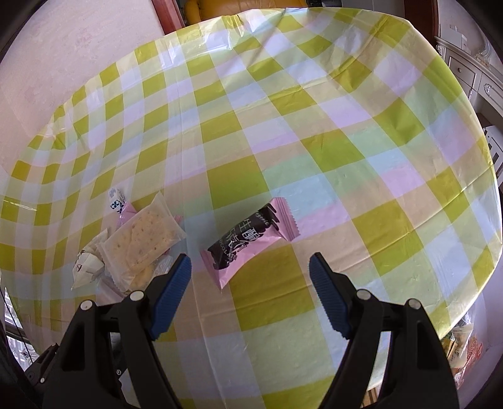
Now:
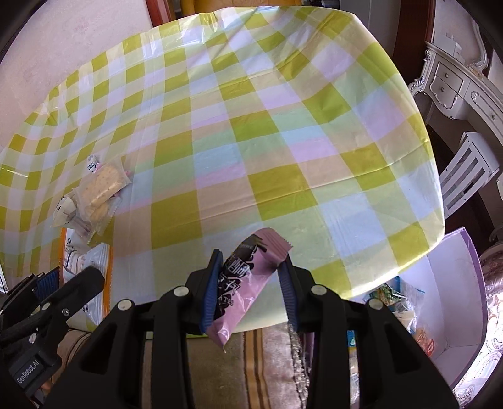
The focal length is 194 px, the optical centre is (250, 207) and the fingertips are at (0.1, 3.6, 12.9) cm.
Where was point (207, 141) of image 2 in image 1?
[282, 170]
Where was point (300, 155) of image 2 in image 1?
[394, 187]
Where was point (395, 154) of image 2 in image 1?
[468, 179]
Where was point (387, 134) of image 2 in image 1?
[460, 158]
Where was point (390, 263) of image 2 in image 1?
[473, 291]
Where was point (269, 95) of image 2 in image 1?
[335, 110]
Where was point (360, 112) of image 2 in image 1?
[434, 133]
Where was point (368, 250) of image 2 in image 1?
[461, 285]
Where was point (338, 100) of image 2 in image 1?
[410, 118]
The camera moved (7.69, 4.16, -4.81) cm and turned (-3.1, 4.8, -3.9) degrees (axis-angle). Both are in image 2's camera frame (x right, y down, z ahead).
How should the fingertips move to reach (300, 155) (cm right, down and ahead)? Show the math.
In image 1: (394, 187)
Lens distortion: too large to triangulate
Depth by eye ≈ 21.6 cm
Right of the camera ≈ 5.8 cm
Down from the camera ≈ -6.1 cm
Offset = (right, down, depth) - fingertips = (5.8, -6.1, 21.6) - (0.1, 3.6, 12.9) = (5.7, -9.7, 8.7) cm
Between the fingers? no
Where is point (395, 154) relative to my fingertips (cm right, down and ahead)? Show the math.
In image 1: (468, 179)
Lens distortion: too large to triangulate
Depth by eye ≈ 18.5 cm
Right of the camera ≈ 18.1 cm
Down from the camera ≈ -6.5 cm
Offset = (right, down, depth) - fingertips = (18.1, -6.5, 18.5) - (0.1, 3.6, 12.9) = (18.0, -10.1, 5.6) cm
Between the fingers? no
